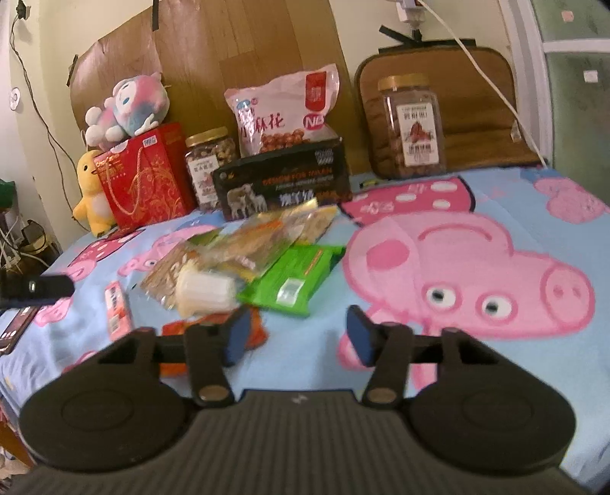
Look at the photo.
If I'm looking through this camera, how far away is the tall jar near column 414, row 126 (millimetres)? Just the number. 378
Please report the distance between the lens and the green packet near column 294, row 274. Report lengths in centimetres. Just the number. 23.3
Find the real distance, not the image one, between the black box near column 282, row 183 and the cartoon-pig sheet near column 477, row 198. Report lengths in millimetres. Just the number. 264
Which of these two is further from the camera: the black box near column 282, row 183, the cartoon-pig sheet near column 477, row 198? black box
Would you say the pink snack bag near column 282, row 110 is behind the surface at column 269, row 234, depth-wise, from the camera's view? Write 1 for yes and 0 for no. 1
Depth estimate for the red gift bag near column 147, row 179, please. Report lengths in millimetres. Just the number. 514
